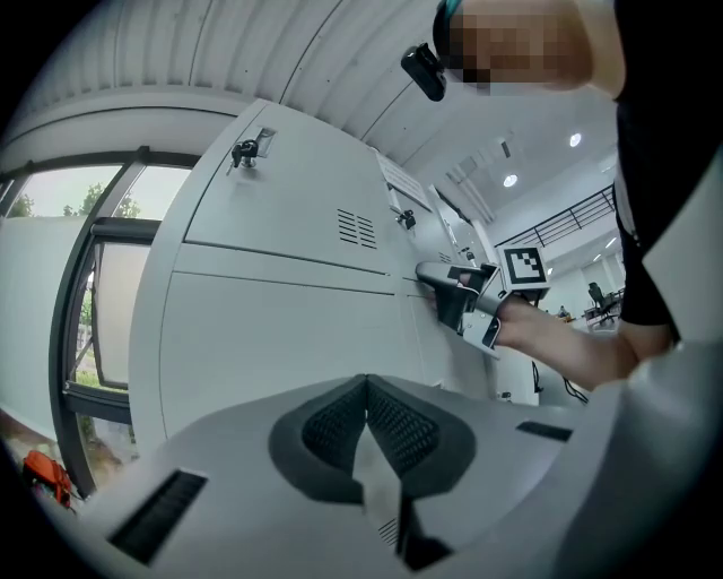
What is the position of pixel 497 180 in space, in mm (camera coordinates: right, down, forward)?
(3908, -3169, 3644)

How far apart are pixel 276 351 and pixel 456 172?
17.551 feet

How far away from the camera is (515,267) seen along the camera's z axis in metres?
0.16

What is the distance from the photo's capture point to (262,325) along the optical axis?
13.5 cm

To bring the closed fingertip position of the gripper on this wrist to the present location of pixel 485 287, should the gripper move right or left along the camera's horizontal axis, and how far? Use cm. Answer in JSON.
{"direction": "right", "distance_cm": 14.0}

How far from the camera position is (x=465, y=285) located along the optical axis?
0.22m

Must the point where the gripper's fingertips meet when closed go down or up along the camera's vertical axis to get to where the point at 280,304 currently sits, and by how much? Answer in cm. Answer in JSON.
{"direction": "up", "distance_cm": 4.0}

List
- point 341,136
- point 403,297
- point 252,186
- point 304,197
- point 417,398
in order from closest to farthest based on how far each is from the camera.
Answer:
point 417,398
point 252,186
point 304,197
point 403,297
point 341,136

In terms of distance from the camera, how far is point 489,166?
3315 millimetres

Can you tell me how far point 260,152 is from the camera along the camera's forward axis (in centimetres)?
19.3

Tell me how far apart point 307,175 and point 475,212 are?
20.400 ft

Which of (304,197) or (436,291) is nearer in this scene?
(304,197)

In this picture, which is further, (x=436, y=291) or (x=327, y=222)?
(x=436, y=291)

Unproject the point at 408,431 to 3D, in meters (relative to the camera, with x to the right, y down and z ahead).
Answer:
(0.022, 0.067, 0.066)

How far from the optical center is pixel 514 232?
4095 millimetres

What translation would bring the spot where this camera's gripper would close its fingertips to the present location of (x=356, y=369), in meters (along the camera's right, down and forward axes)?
(-0.014, 0.031, 0.062)

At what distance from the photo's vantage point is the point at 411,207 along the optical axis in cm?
42.0

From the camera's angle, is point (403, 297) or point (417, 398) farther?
point (403, 297)

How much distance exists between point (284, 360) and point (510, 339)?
0.26 metres

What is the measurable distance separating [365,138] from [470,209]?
485.1 centimetres

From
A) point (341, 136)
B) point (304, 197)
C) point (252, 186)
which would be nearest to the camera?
point (252, 186)

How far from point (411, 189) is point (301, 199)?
0.41 m

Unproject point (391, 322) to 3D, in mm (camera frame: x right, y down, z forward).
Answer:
(40, 44, 225)

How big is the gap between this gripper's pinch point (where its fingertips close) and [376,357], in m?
0.09

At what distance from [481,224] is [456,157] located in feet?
16.81

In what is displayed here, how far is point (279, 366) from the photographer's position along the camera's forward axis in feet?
0.43

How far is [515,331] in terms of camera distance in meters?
0.17
